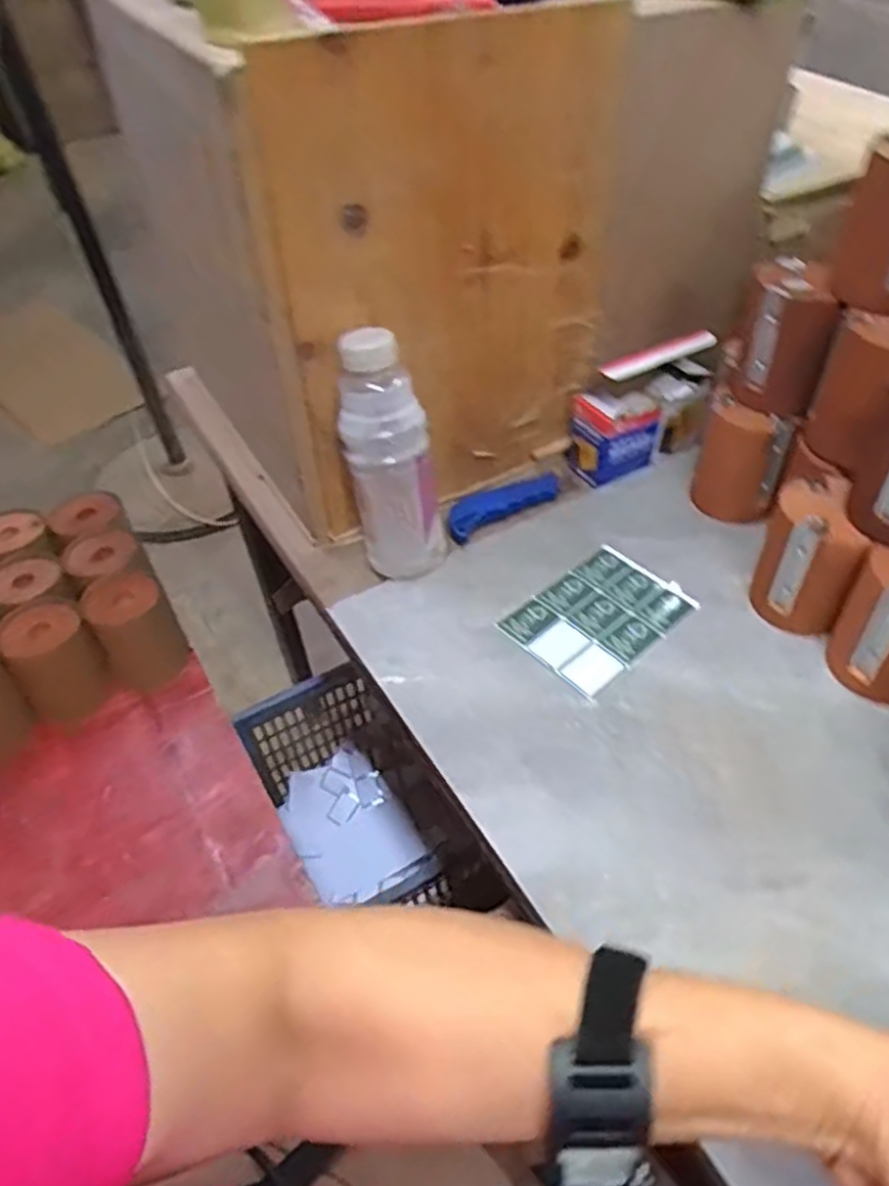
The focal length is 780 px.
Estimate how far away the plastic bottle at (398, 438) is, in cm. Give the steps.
Edges: (358, 328), (419, 577)
True size ≈ 20.1 cm
Size in pixels = √((419 - 358)² + (577 - 328)²) = 256 px
Depth = focal length · true size / size in pixels = 780 · 20.1 / 256 = 61.2 cm
